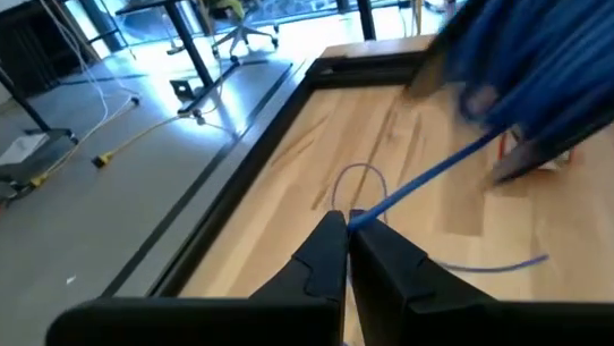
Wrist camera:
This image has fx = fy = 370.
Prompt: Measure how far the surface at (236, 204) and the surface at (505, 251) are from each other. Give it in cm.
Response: ~29.2 cm

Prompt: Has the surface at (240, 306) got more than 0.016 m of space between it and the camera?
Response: Yes.

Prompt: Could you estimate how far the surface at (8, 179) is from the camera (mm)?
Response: The depth is 2456 mm.

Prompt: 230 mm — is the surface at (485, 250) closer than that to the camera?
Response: No.

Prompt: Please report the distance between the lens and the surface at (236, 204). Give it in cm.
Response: Close to 45.0 cm.

